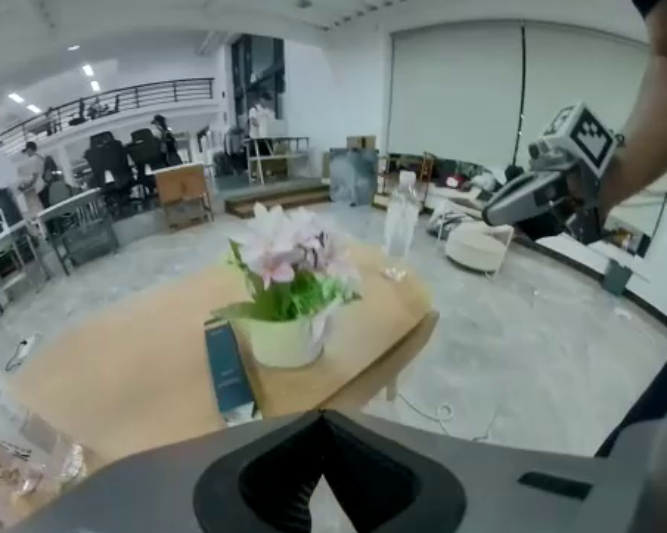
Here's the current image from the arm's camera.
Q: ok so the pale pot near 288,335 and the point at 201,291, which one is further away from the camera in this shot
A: The point at 201,291.
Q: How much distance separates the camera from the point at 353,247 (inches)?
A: 26.0in.
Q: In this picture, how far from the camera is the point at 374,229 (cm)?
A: 230.3cm.
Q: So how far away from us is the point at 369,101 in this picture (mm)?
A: 3059mm.
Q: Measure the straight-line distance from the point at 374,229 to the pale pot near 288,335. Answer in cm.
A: 215.6cm.
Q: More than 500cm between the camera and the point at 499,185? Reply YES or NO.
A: NO.
